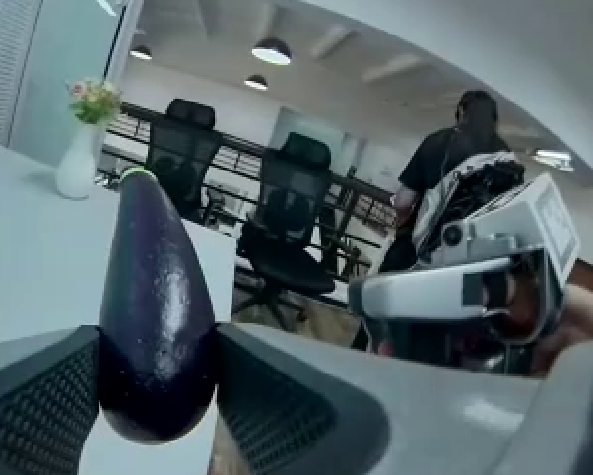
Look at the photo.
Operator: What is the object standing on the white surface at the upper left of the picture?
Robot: It is a white vase with flowers in it.
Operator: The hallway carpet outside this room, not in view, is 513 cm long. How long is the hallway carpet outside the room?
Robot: The hallway carpet is 513 cm long.
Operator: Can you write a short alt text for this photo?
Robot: A gripper holds a shiny eggplant in a bright office with black chairs and a person in the background.
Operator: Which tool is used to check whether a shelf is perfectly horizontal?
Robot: A spirit level
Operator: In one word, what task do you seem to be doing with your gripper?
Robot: Grasping
Operator: Ranking the surface at (x=10, y=105) and the surface at (x=312, y=26) by distance from the camera, which comes out farther? Use a full sentence.
Robot: When the surface at (x=10, y=105) and the surface at (x=312, y=26) are compared by camera distance, the farther is the surface at (x=312, y=26).
Operator: Compute the depth of the eggplant at (x=154, y=308) in camera coordinates. Use a full sentence.
Robot: From the viewpoint of this photo, the eggplant at (x=154, y=308) is 0.10 metres away.
